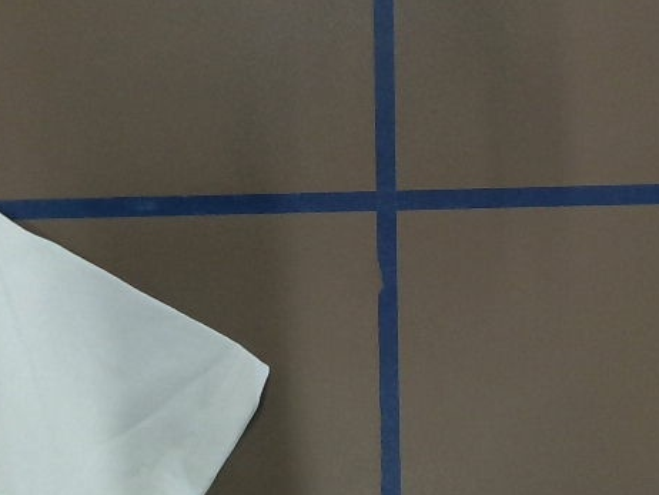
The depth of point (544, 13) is 32.4 cm.
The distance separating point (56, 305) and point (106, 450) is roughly 7.7 cm.
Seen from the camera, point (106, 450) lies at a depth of 33.9 cm.
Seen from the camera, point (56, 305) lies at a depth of 34.1 cm.
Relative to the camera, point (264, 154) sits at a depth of 33.4 cm.
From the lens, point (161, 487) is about 33.6 cm away.
